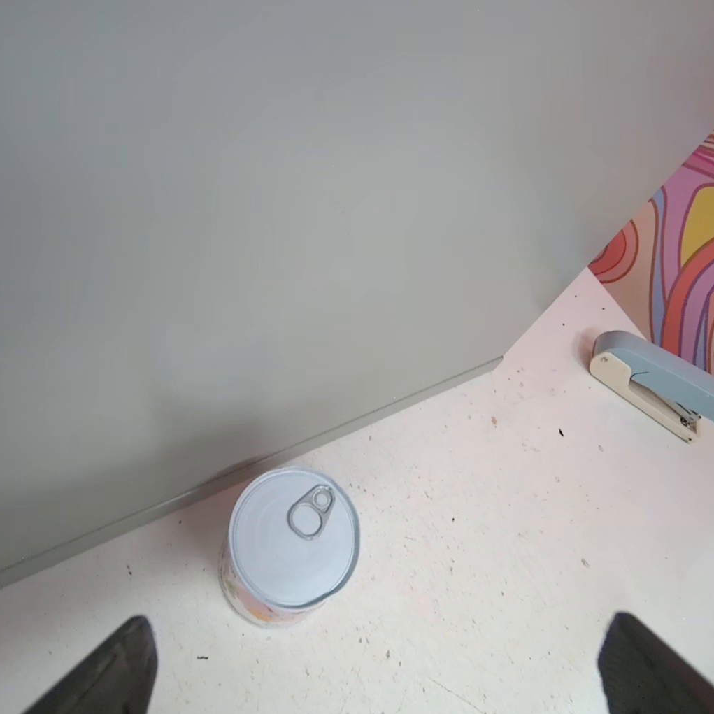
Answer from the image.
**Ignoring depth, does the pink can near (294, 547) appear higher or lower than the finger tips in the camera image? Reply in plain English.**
In the camera image, the pink can near (294, 547) appears higher than the finger tips.

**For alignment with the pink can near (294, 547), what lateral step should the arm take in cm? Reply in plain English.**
That's 4.4 cm left.

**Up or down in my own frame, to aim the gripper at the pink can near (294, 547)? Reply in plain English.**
The gripper should go down.

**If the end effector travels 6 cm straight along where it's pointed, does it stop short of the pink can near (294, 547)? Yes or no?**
Yes.

